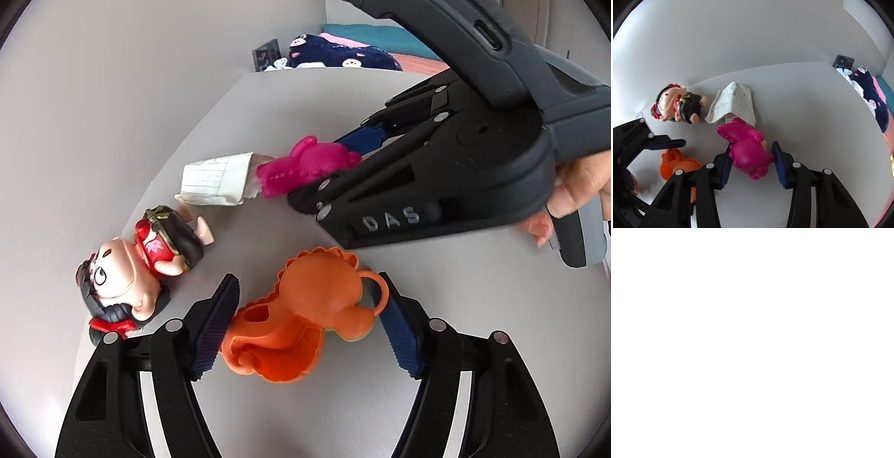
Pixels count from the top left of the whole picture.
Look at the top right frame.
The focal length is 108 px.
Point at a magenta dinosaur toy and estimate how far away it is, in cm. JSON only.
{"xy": [748, 151], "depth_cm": 8.8}
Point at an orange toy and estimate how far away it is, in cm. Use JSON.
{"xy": [677, 165], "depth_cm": 8.8}
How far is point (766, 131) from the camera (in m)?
0.138
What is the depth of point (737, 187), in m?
0.101
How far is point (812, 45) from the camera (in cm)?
19.6
